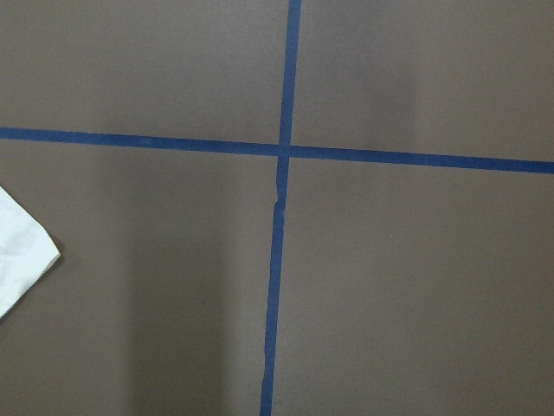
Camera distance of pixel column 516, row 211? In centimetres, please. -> 34.6 centimetres
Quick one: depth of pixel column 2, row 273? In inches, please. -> 13.9 inches
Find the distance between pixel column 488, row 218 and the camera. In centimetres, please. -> 34.7 centimetres
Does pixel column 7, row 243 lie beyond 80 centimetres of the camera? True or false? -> false
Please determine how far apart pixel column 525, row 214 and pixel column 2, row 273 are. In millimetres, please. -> 462 millimetres
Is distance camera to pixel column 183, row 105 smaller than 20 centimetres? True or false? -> false
